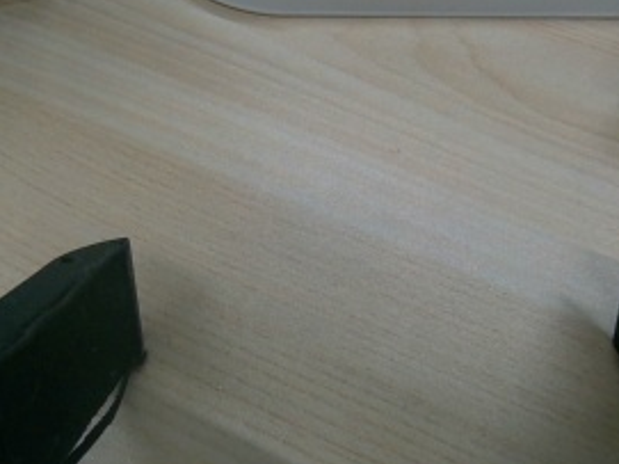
What's the distance from my viewpoint to the spot at (473, 53)? -> Roughly 5.1 inches
How far back from the lens is the spot at (211, 236)? -> Roughly 4.3 inches
Compare the depth of the spot at (348, 138) and the spot at (293, 453). Which is farther? -> The spot at (348, 138)
From this vantage point, how far off is the spot at (423, 428)? -> Roughly 3.5 inches
Quick one: how much further out is the spot at (604, 81) than the spot at (19, 314)? -> Roughly 2.5 inches
Determine the distance from the spot at (293, 453) to the spot at (19, 314). -> Roughly 2.0 inches
